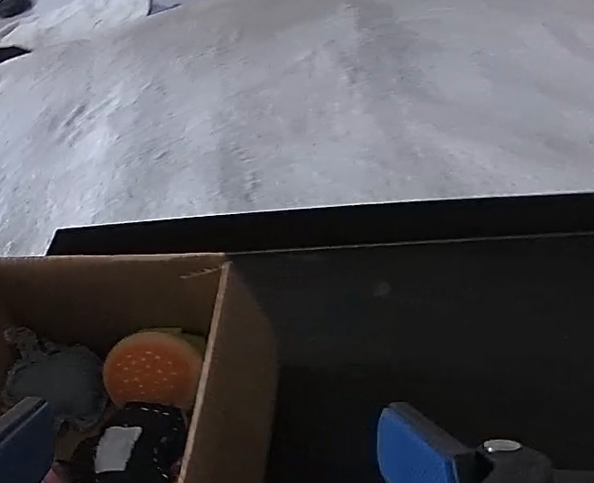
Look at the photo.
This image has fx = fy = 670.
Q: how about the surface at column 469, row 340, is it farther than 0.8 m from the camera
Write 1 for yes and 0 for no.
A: 0
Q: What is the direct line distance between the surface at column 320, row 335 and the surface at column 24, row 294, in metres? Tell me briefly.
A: Estimated: 0.158 m.
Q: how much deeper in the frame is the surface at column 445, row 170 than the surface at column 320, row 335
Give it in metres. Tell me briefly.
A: Close to 0.074 m.
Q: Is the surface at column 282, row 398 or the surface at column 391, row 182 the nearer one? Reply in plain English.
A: The surface at column 282, row 398, by the look of it.
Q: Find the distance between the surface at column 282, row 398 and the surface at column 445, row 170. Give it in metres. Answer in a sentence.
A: The distance is about 0.190 m.
